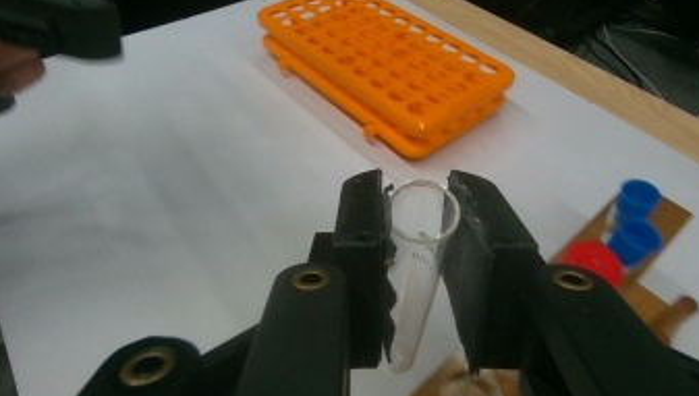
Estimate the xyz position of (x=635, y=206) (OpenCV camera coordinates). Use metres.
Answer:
(0.126, 0.004, 0.191)

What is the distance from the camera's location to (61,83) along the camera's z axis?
0.46m

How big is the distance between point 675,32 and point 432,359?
2007 millimetres

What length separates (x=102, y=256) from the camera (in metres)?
0.33

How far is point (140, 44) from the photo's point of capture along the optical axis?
1.679 ft

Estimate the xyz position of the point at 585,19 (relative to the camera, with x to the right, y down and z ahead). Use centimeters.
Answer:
(88.9, -67.0, 162.6)

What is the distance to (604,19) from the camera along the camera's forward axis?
5.563ft

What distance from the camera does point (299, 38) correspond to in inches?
16.83

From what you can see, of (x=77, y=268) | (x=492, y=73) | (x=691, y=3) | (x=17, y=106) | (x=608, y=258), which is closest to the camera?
(x=608, y=258)

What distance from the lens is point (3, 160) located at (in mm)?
391

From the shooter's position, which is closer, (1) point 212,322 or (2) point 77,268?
(1) point 212,322

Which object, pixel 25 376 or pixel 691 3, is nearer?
pixel 25 376

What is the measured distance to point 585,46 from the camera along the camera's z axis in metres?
1.67

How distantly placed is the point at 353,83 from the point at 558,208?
0.20m

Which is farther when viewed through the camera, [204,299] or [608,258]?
[204,299]

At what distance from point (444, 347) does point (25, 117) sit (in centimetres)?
42.3

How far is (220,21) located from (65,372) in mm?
416

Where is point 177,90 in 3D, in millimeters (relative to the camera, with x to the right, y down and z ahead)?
(-170, -107, 452)

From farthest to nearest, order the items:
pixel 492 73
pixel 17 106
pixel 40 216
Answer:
pixel 17 106
pixel 492 73
pixel 40 216

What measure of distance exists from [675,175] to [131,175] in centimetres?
45.2

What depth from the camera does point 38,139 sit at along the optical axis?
0.41 m

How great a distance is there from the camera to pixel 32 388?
266 millimetres

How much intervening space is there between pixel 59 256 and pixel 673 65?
194.2 centimetres
